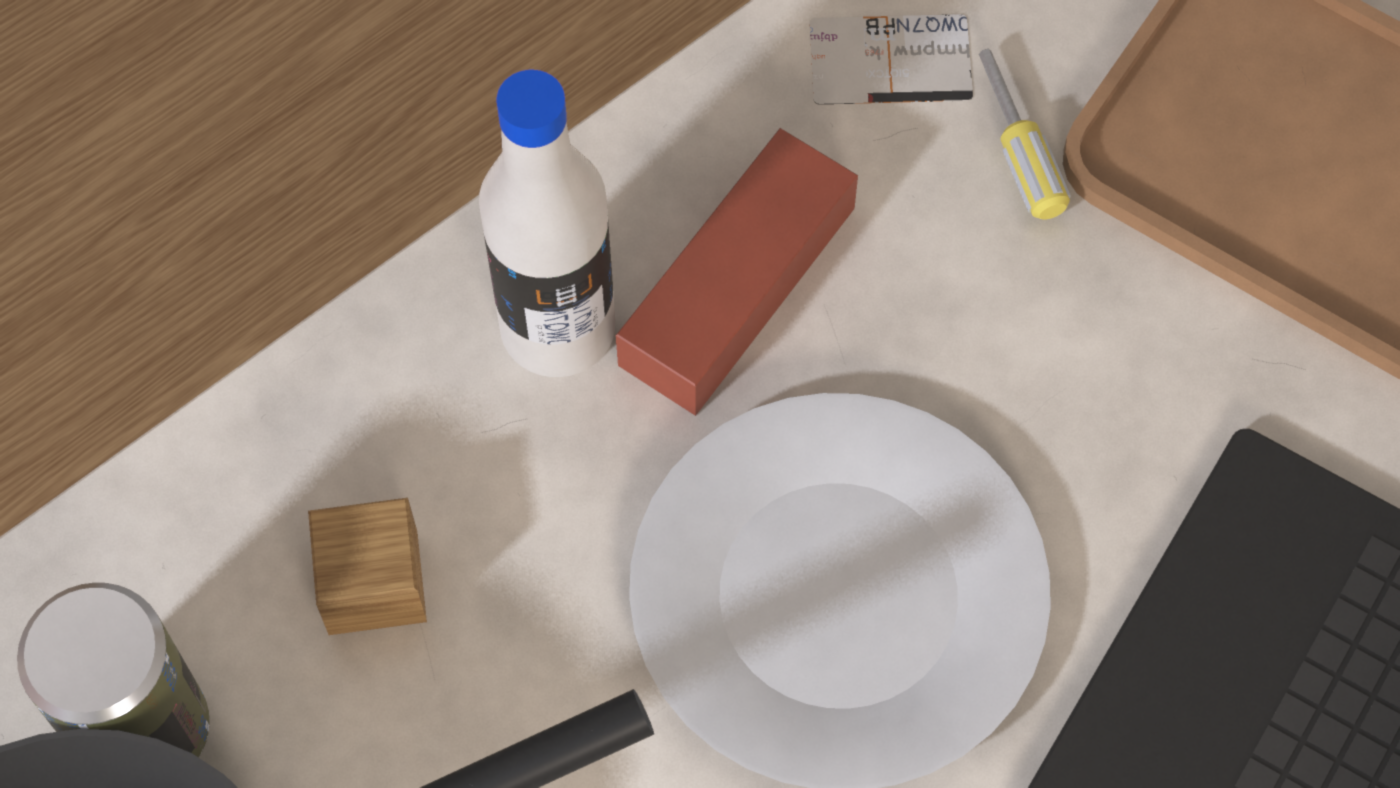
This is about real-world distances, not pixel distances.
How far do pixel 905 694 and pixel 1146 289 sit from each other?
0.258 metres

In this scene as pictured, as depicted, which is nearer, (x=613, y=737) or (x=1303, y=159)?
(x=613, y=737)

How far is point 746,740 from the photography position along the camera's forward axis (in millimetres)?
1267

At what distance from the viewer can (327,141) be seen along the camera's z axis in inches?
87.30

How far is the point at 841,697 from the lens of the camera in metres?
1.286

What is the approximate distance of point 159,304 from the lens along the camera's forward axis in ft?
7.075

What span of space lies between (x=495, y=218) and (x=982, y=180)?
0.303m

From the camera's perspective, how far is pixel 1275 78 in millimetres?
1427

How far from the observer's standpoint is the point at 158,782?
1.220m

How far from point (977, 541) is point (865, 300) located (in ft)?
0.483

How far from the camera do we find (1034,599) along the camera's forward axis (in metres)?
1.294

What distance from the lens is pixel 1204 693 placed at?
127.8 centimetres

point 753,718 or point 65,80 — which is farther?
point 65,80

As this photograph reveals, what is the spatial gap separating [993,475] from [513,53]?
1034 millimetres

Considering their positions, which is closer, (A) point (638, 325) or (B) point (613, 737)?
(B) point (613, 737)

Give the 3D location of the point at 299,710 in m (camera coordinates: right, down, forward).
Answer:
(-0.195, 0.154, 1.288)

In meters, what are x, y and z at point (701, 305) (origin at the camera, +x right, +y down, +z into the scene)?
(0.001, -0.045, 1.333)

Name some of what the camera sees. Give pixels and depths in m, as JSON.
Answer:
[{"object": "block", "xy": [736, 271], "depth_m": 1.341}, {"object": "screwdriver", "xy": [1027, 153], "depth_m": 1.388}]
